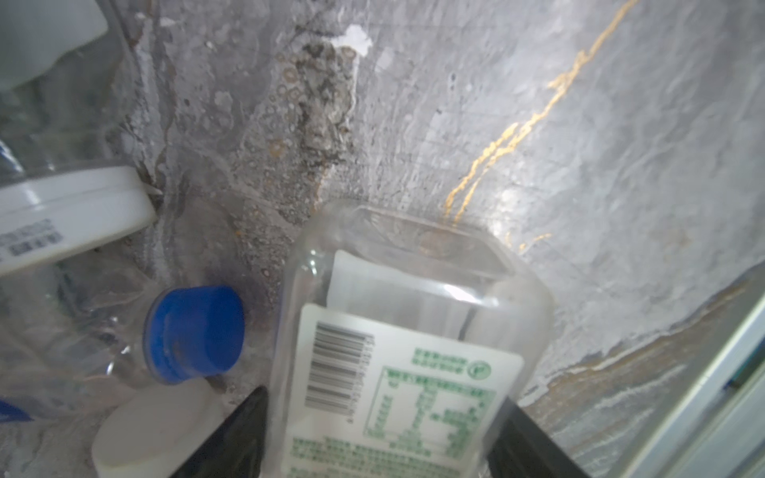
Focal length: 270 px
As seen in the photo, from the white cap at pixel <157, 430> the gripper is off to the right.
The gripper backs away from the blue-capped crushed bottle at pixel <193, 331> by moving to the right.
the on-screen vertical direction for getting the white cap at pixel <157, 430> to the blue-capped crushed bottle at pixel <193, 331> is up
